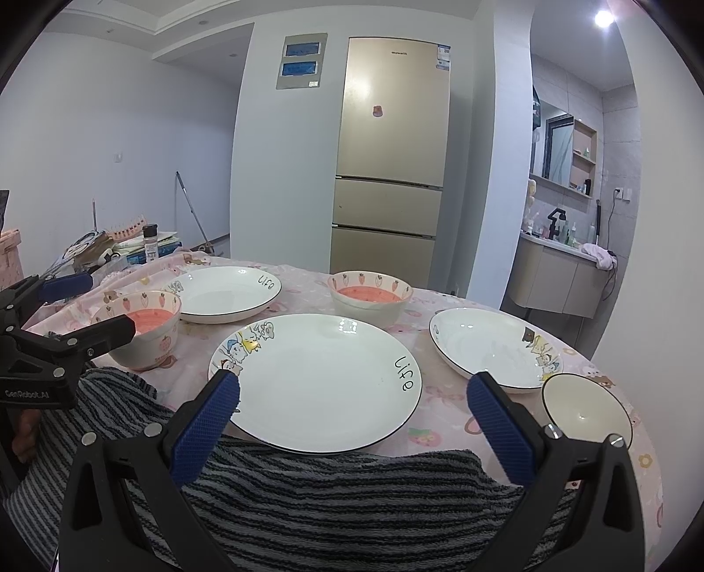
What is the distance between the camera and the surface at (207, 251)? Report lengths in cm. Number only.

311.6

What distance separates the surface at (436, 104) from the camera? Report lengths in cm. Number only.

102.9

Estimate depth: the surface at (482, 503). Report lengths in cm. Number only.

10.8

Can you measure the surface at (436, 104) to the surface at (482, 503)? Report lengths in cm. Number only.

143.0

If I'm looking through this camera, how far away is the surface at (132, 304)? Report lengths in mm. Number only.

271

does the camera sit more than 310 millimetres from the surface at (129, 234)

yes

